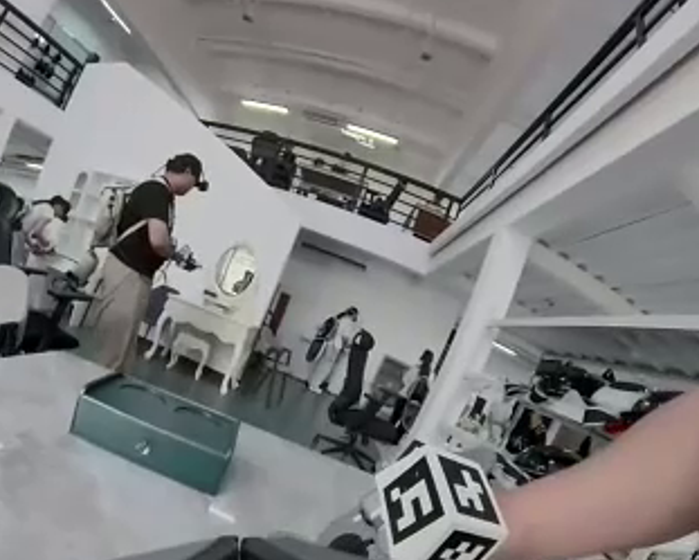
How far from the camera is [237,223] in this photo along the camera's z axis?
4.05 m

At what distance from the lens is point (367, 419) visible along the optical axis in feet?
9.73

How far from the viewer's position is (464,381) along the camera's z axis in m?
2.88

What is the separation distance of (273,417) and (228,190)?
2.79 m

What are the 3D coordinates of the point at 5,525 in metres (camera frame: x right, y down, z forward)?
(-0.323, 0.224, 0.157)

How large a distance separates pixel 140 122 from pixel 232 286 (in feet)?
9.01

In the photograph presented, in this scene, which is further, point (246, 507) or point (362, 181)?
point (362, 181)

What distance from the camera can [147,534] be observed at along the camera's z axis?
0.874 ft

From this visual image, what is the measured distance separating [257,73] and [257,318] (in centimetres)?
713.2

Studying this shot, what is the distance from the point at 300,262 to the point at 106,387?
5.50 metres

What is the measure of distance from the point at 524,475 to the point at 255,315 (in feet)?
10.29

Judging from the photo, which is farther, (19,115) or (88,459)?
(19,115)

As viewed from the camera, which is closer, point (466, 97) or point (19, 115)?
point (19, 115)

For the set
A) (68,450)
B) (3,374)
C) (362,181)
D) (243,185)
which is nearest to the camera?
(68,450)

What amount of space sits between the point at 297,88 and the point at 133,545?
9.66 m

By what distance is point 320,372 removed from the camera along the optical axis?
560.0cm

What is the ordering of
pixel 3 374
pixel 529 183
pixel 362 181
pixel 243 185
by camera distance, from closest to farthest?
pixel 3 374
pixel 529 183
pixel 243 185
pixel 362 181

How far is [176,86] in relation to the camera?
7.17 m

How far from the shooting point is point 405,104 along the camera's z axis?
7.83 metres

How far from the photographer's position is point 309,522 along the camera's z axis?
467 millimetres

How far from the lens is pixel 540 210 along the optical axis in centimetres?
260.4

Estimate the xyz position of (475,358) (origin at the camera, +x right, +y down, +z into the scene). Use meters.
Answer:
(1.088, 0.624, 2.919)

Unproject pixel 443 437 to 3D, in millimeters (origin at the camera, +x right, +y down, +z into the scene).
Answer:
(867, 1290, 2780)
